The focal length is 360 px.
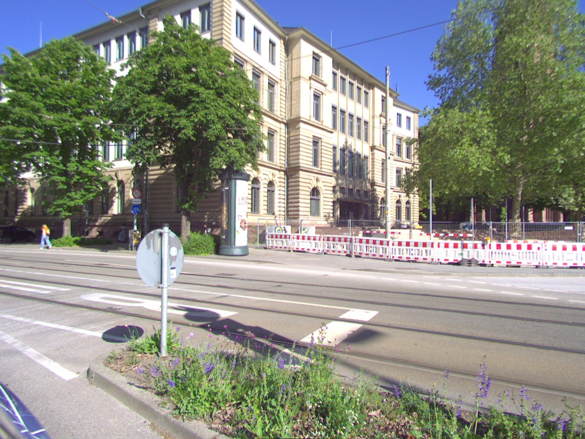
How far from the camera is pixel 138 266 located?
569 inches

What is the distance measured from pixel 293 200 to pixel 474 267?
20.7m

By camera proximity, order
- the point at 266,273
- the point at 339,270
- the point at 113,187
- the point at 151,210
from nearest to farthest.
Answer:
the point at 266,273
the point at 339,270
the point at 151,210
the point at 113,187

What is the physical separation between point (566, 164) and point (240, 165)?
2303 centimetres

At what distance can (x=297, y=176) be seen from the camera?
3393cm

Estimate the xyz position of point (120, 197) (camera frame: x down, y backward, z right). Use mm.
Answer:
(-1960, -33739, -15827)

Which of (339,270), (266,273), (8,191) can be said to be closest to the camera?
(266,273)

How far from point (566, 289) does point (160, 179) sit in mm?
27438

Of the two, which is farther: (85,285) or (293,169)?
(293,169)

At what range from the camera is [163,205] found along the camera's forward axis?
29.6 meters

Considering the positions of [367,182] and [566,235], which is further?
[566,235]

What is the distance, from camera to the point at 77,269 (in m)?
13.1

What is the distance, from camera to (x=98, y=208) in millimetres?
34274

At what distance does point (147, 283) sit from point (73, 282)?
6.66 feet

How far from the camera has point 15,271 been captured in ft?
40.6

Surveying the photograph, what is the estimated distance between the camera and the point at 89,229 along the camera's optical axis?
113 feet

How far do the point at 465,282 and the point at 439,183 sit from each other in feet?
68.2

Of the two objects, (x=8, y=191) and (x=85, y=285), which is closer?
(x=85, y=285)

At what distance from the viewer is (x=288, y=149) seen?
115 feet

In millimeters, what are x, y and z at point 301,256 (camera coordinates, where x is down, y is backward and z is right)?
(2000, -20237, 524)

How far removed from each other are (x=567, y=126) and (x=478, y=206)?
51.0 m

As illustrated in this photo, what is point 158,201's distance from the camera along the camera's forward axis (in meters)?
29.8

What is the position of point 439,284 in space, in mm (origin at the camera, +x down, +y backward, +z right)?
(1784, -10296, 4183)
